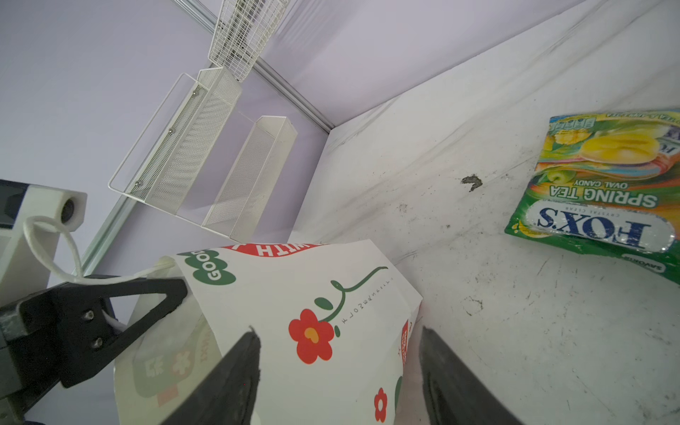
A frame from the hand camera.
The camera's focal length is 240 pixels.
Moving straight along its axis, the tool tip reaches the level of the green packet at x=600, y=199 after 0.139 metres.
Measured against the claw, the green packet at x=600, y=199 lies right.
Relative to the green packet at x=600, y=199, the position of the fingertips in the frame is lower.
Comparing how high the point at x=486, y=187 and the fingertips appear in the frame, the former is higher.
